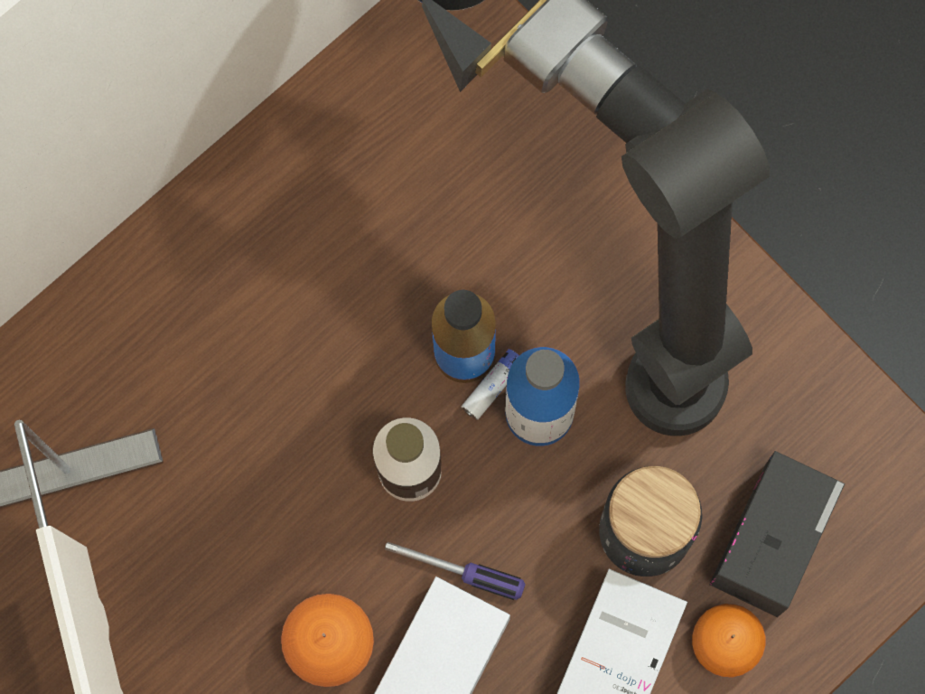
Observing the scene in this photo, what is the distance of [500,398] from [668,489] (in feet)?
0.660

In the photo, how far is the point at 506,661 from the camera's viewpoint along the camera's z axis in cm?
186.1

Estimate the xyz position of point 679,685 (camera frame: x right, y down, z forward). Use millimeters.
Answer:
(181, 282, 1855)

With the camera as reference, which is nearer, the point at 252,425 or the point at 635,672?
the point at 635,672

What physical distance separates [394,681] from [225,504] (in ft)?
0.707

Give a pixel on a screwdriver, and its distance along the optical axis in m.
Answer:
(471, 574), 1.859 m

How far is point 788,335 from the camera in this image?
1.922 m

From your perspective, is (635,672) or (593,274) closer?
(635,672)

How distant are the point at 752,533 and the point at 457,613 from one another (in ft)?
0.819

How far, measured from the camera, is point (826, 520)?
5.948 ft

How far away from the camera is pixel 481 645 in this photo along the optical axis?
182.4 cm

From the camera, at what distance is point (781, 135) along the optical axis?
2623mm

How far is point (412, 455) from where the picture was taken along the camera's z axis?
5.799ft

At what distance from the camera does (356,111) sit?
197.2 centimetres

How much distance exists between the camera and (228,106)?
6.304 feet

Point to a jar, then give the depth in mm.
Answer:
(649, 520), 1770 mm

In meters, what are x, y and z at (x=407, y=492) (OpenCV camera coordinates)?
(-0.045, 0.120, 1.845)

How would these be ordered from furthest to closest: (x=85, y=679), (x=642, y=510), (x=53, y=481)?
(x=53, y=481), (x=642, y=510), (x=85, y=679)

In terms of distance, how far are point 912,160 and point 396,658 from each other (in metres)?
1.092
